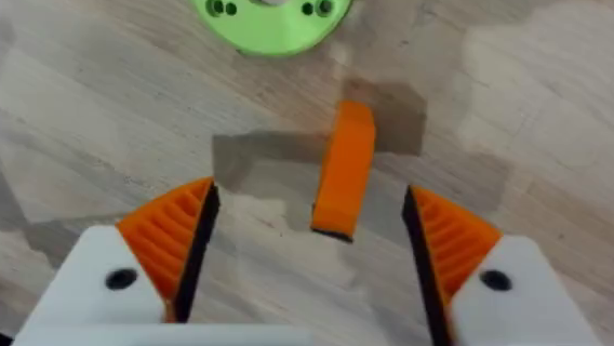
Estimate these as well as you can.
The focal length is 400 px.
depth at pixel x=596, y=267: 0.27 m
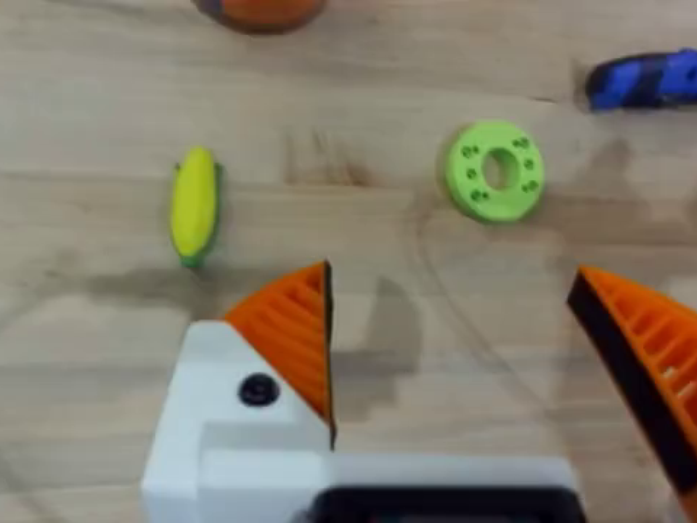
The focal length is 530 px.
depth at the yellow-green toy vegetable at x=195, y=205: 0.39 m
